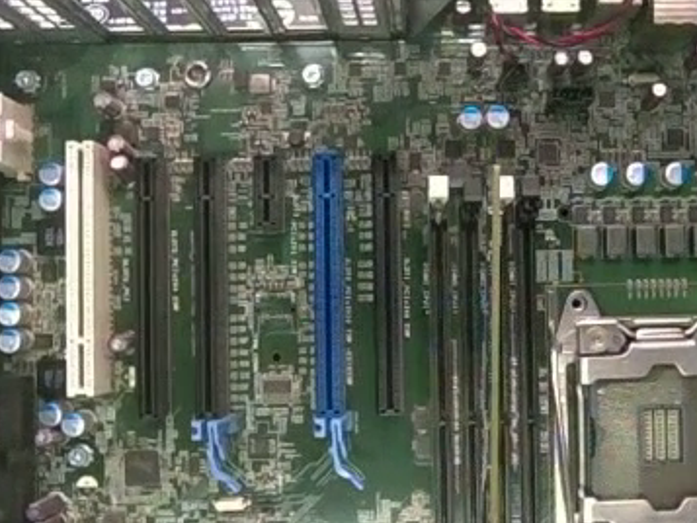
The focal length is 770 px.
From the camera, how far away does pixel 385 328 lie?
0.273 meters

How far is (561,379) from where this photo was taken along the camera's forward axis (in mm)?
265

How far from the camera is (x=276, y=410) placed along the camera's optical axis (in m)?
0.277

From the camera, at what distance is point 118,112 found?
0.289 meters

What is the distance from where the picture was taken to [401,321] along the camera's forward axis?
0.897 ft

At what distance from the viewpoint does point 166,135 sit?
0.288m

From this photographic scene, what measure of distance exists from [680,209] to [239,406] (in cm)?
17.3

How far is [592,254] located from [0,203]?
21.1cm

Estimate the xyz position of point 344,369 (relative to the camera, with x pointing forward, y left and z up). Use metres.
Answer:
(0.274, 0.001, -0.038)

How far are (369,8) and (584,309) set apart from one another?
126mm

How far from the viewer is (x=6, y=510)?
0.264 m

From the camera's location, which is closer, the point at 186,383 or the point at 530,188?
the point at 530,188

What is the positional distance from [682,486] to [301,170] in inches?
6.97

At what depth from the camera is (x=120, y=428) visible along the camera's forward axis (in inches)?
11.14

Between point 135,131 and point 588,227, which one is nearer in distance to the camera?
point 588,227

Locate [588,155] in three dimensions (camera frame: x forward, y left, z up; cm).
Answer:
(27.1, -8.7, 3.9)

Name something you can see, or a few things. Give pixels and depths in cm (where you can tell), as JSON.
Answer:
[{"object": "open processor socket", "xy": [662, 432], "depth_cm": 25.9}, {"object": "ram", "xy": [494, 375]}]
